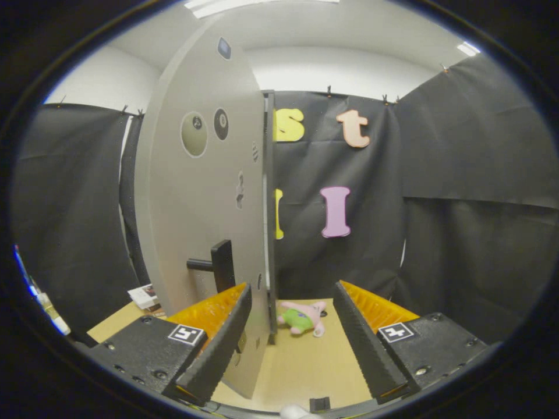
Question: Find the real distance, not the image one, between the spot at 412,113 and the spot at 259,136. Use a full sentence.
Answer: A string stretched from the spot at 412,113 to the spot at 259,136 would measure 941 mm.

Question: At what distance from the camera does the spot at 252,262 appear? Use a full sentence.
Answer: The depth of the spot at 252,262 is 362 mm.

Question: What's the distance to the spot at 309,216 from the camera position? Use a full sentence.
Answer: Along the camera's viewing axis, the spot at 309,216 is 977 mm out.

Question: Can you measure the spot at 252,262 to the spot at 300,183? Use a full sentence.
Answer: The straight-line distance between the spot at 252,262 and the spot at 300,183 is 689 mm.

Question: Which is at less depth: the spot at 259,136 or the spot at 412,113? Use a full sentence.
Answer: When the spot at 259,136 and the spot at 412,113 are compared by distance to the camera, the closer is the spot at 259,136.

